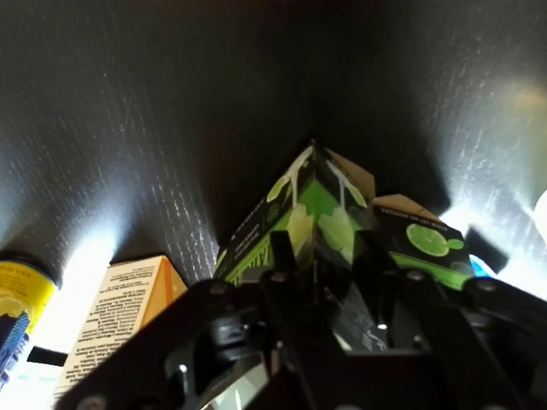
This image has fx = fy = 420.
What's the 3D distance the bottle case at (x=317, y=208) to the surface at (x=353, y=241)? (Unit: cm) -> 2 centimetres
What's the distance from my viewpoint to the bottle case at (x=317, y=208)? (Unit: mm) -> 177 millimetres
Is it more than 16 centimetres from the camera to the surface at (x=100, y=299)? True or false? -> true
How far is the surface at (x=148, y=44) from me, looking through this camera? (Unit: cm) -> 20 centimetres
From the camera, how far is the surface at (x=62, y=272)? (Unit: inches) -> 12 inches
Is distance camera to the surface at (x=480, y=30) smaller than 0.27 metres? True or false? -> true
